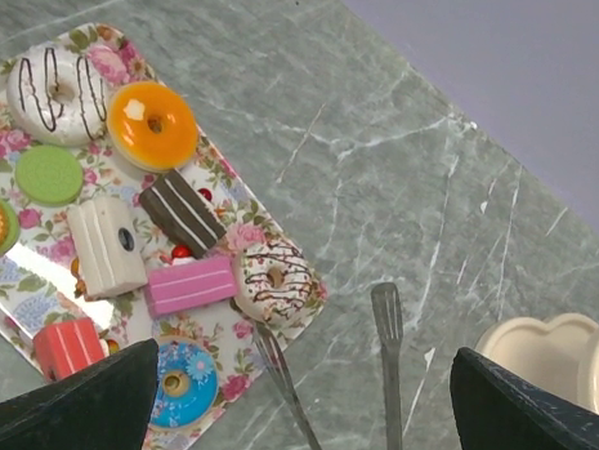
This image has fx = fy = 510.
Of the two ends of the x-interval covering the orange doughnut at (151, 124) and the white doughnut at (57, 92), which, left or right, is set by the orange doughnut at (151, 124)?
right
If x were measured leftward from the right edge, which of the orange doughnut at (151, 124) and the image centre would have the higher x, the centre or the object?
the object
If you kept only the pixel columns with index above width / 2, would the white doughnut at (57, 92) still be visible?
no
